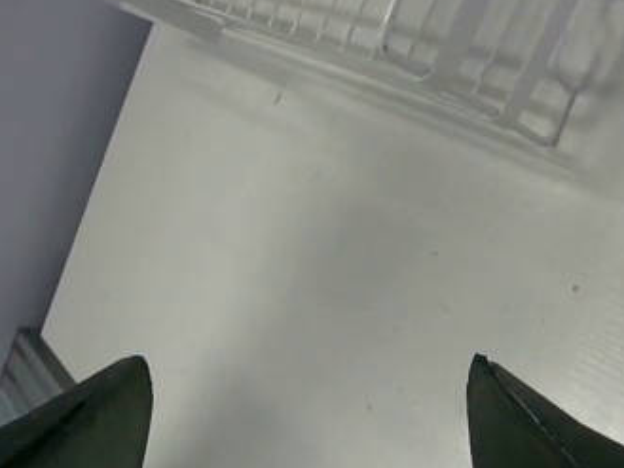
Which would the camera see as farther away: point (35,417) or point (19,175)? Answer: point (19,175)
Compare the depth of point (192,266) and point (298,332). Which is farther? Answer: point (192,266)
From where this photo was taken, how far away is point (48,345)? In cm, please. A rough figure will do. Just the number. Answer: 74
Measure point (192,266) to point (146,211), straight line. In cm, please. A rough figure will do. Just the number. Answer: 9
Straight-line distance, point (19,175) to point (35,417)? In cm, please. A rough figure will do. Just the number. Answer: 67
Along the viewing direction, how far away is point (146,211)? In cm, please. A rough figure will do. Just the number. Answer: 65
i need the depth for point (190,23)
In cm, please. A rough figure will do. Just the number. Answer: 50
How far apart, point to point, are point (190,23) and point (48,345)? In cm, please. A rough figure will do. Just the number. Answer: 39
